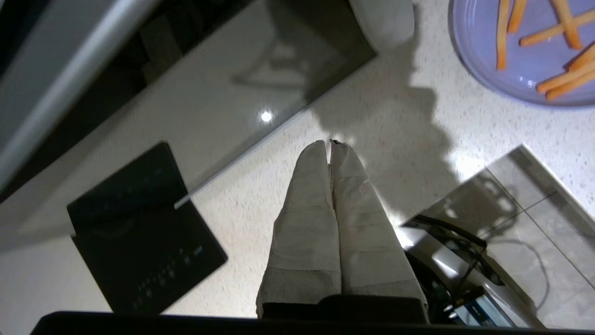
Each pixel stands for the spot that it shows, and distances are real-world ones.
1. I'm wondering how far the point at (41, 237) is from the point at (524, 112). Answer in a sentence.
That's roughly 894 mm.
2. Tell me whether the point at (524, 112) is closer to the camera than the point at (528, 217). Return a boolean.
True
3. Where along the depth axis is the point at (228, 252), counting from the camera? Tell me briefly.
Maybe 459 mm.
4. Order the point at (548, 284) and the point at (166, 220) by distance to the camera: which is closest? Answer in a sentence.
The point at (166, 220) is closer.
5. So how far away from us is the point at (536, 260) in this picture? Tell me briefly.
Roughly 974 mm from the viewpoint.
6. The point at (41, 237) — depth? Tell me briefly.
Looks like 652 mm.
